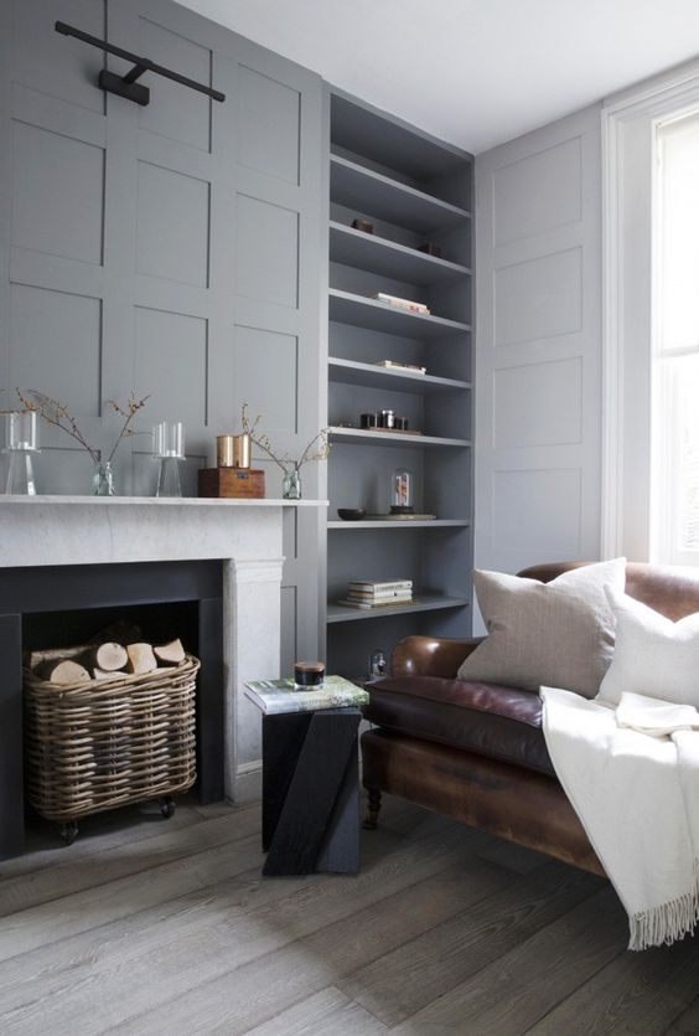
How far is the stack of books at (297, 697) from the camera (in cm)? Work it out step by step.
Endpoints: (247, 698), (364, 689)
Real size ≈ 35.7 cm
Apparent size = sqrt((364 - 247)^2 + (698 - 689)^2) = 117 px
Focal length ≈ 740 px
Depth = focal length * real size / apparent size = 740 * 35.7 / 117 = 225.8 cm
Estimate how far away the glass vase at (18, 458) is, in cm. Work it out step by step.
Endpoints: (21, 410), (20, 495)
Real size ≈ 25.7 cm
Apparent size = sqrt((21 - 20)^2 + (495 - 410)^2) = 85 px
Depth = focal length * real size / apparent size = 740 * 25.7 / 85 = 223.7 cm
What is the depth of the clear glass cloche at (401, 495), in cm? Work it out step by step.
Endpoints: (402, 470), (402, 514)
Real size ≈ 22.9 cm
Apparent size = 514 - 470 = 44 px
Depth = focal length * real size / apparent size = 740 * 22.9 / 44 = 385.1 cm
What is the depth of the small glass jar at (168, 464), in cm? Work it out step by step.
Endpoints: (168, 421), (168, 497)
Real size ≈ 25.9 cm
Apparent size = 497 - 421 = 76 px
Depth = focal length * real size / apparent size = 740 * 25.9 / 76 = 252.2 cm
